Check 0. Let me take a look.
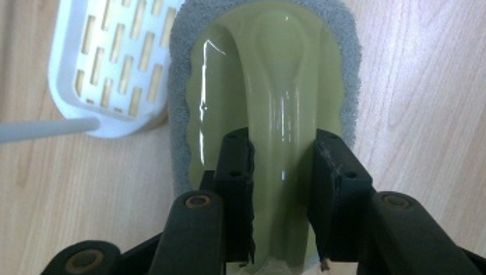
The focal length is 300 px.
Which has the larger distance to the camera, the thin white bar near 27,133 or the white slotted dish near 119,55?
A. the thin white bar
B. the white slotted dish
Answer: B
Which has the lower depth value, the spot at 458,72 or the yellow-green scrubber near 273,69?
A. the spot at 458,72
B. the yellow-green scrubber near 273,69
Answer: B
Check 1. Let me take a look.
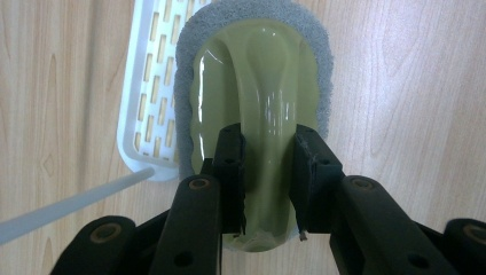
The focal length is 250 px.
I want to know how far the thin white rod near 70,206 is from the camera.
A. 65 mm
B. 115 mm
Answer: B
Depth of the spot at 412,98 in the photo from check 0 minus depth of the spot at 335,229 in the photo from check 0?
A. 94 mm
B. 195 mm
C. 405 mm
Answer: A
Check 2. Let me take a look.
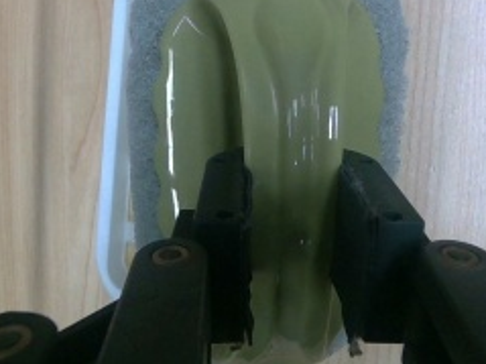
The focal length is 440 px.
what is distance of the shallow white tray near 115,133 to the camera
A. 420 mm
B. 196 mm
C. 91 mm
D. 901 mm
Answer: B
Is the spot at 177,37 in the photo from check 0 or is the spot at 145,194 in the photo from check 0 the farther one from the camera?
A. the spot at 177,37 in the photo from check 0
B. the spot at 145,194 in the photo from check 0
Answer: B
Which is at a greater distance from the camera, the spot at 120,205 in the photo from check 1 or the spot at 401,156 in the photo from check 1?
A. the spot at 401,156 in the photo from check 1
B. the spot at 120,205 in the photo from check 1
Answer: B
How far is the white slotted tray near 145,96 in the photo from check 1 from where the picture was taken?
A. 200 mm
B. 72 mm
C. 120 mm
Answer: A
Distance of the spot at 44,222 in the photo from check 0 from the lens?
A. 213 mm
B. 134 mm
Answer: A
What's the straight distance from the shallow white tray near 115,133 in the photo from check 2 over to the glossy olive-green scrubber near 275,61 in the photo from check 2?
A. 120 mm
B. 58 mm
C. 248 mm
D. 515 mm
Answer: A
